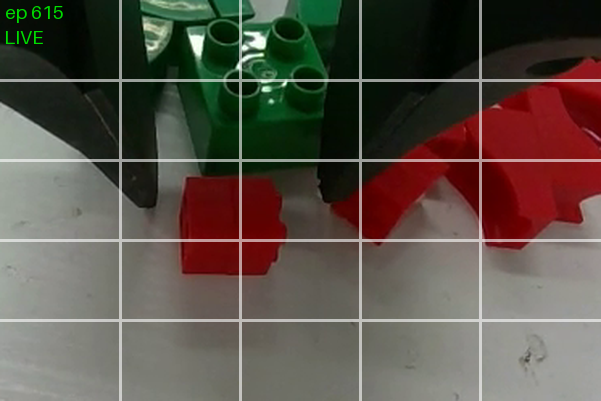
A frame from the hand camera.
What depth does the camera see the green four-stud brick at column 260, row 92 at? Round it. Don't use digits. fourteen centimetres
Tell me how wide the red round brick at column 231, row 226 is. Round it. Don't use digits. two centimetres
